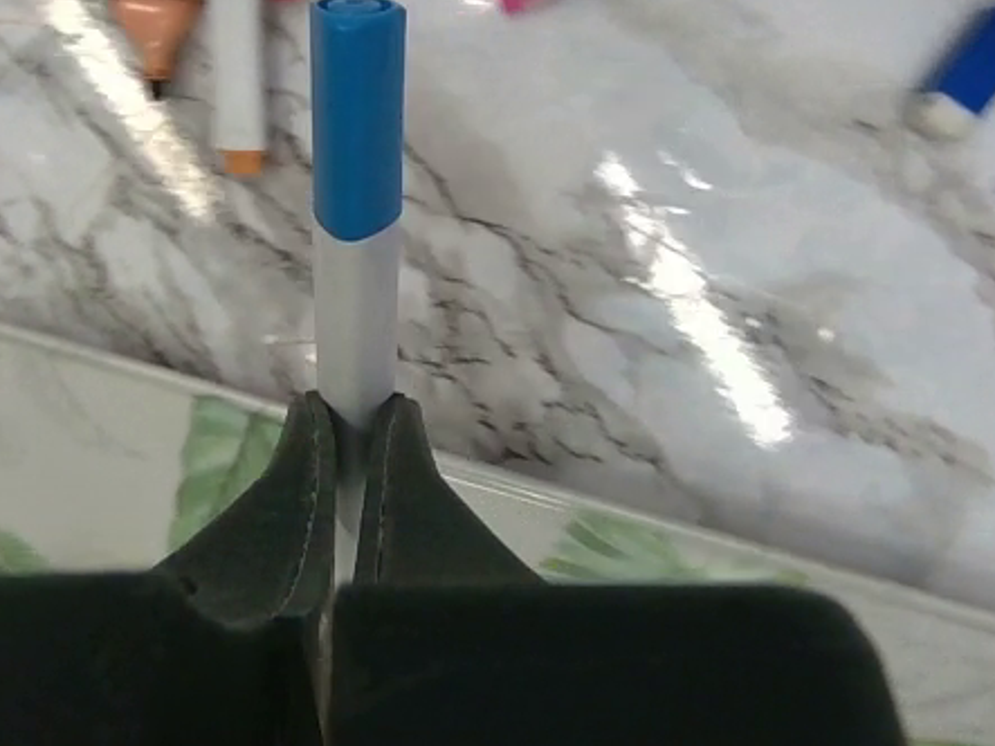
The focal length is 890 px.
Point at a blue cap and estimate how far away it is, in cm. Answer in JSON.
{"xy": [358, 30], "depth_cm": 10.6}
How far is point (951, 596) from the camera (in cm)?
24.0
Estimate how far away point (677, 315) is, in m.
0.231
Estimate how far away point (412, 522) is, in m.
0.092
